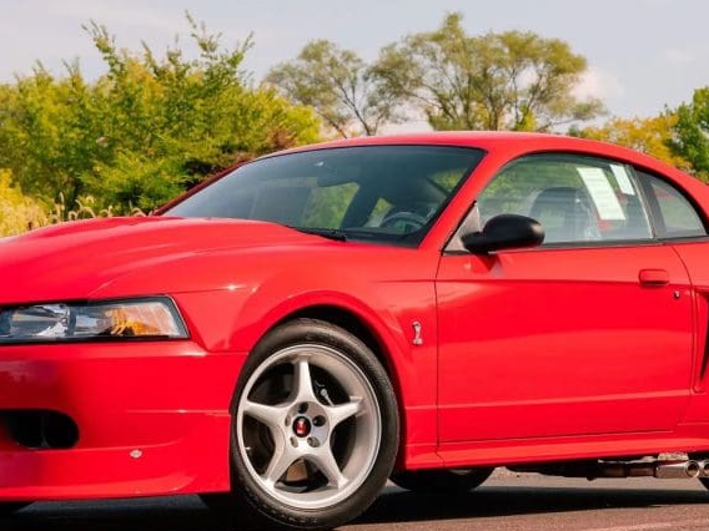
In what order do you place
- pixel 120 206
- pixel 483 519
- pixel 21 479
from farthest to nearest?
pixel 120 206, pixel 483 519, pixel 21 479

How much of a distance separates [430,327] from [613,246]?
49.0 inches

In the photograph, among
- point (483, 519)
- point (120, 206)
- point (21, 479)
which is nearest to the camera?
point (21, 479)

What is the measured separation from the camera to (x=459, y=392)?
7.29 m

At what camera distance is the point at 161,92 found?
140 feet

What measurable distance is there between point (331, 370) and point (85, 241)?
3.22 feet

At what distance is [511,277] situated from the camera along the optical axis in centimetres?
749

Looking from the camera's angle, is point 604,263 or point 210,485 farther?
point 604,263

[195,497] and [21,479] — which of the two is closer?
[21,479]

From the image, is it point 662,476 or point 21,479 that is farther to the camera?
point 662,476

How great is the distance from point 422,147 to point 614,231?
0.90 m

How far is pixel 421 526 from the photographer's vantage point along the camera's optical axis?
7315 mm

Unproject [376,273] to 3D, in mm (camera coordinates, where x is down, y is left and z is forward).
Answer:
(29, -78, 7041)

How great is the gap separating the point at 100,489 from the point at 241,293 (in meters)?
0.81

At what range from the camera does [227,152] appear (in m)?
43.0

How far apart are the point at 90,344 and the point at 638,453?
2666 millimetres

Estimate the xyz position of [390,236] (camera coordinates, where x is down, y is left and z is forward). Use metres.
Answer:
(-0.11, -0.13, 7.41)

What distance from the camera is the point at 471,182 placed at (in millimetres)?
7698

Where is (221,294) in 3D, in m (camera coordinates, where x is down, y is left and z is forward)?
(0.10, 0.45, 6.59)

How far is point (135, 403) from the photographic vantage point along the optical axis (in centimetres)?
641

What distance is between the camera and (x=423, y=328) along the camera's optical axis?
23.5ft

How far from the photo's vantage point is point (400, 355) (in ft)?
23.2

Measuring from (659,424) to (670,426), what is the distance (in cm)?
8
